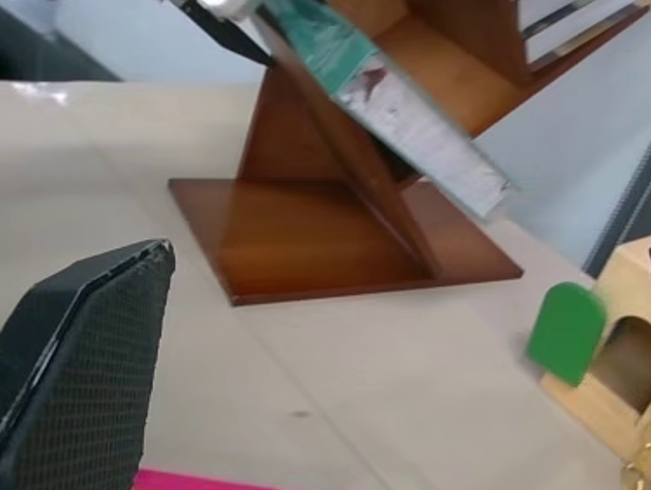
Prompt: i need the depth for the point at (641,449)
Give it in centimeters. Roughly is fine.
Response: 43 centimeters

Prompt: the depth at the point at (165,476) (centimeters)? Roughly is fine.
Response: 30 centimeters

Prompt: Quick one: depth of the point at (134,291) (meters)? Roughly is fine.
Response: 0.09 meters

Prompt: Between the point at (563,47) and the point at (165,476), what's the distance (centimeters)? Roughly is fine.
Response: 38 centimeters

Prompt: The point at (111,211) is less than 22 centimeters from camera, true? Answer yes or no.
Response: no

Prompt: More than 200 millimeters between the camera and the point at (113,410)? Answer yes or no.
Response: no

